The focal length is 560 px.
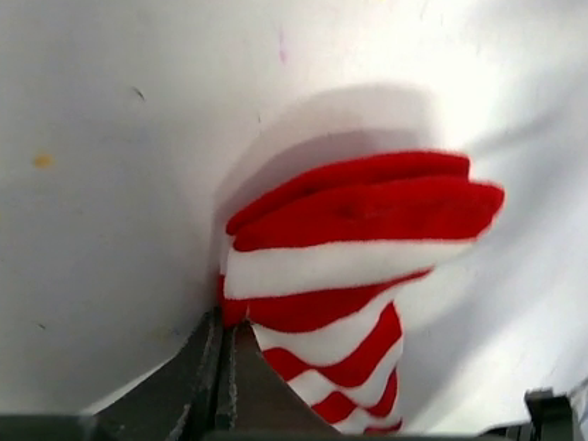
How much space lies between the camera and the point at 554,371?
42.4cm

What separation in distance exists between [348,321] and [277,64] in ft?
0.281

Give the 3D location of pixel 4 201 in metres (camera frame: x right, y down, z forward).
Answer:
(-0.052, -0.004, 0.096)

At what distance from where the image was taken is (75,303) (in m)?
0.115

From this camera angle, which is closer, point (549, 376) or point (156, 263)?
point (156, 263)

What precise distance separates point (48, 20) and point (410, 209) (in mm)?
102

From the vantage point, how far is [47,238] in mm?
105

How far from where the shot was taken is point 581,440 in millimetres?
192

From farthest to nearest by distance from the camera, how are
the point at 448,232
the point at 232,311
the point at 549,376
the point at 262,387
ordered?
1. the point at 549,376
2. the point at 448,232
3. the point at 232,311
4. the point at 262,387

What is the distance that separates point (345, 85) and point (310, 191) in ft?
0.091

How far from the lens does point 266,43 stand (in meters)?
0.120

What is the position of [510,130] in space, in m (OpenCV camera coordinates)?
(0.078, -0.032, 0.208)

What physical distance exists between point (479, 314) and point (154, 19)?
0.721ft

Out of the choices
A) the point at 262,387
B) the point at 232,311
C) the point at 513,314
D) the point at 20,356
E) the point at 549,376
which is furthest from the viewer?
the point at 549,376

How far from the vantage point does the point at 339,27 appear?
0.132 metres

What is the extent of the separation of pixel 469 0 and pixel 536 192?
0.116m

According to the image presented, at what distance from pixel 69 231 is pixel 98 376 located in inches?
1.63

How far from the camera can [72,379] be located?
4.85 inches

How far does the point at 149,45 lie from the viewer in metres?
0.103

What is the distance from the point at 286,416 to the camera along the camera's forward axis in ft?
0.260

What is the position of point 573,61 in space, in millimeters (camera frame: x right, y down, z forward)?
(102, -58, 216)

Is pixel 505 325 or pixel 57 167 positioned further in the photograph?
pixel 505 325

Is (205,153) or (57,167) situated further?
(205,153)
